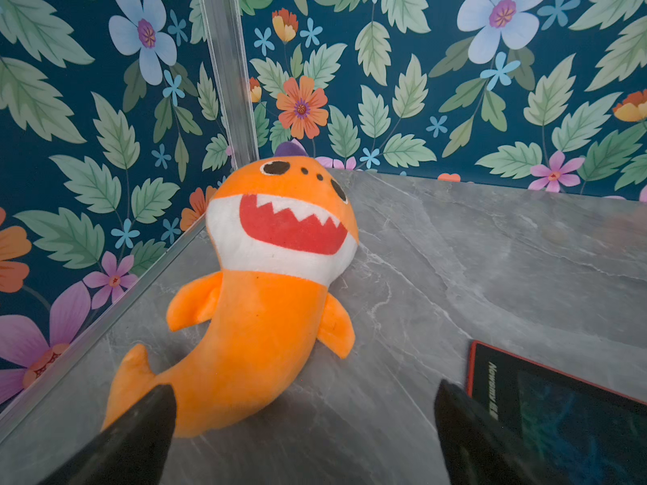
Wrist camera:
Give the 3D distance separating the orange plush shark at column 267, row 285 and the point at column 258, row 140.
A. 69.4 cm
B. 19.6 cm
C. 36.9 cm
C.
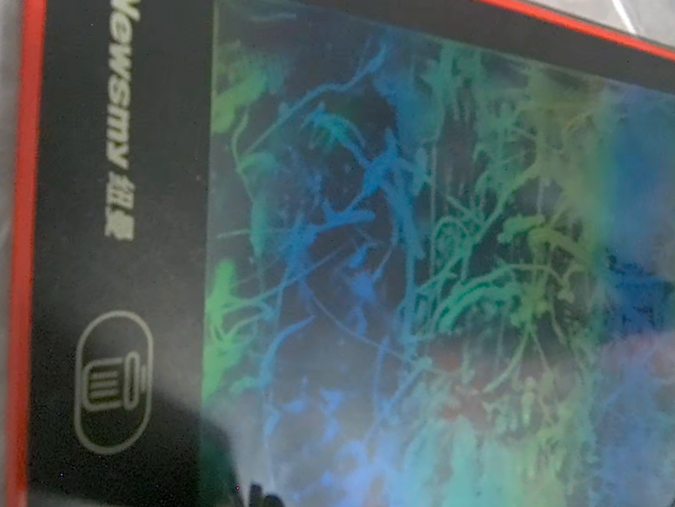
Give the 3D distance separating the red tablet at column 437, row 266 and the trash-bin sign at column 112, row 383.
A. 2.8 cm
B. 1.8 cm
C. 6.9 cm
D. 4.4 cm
C.
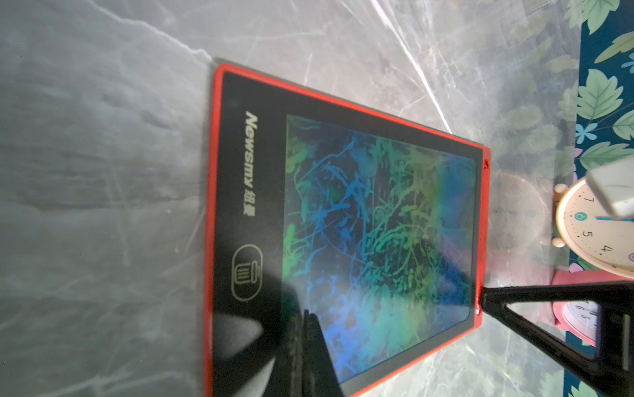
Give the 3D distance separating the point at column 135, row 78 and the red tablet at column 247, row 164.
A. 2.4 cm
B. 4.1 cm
B.
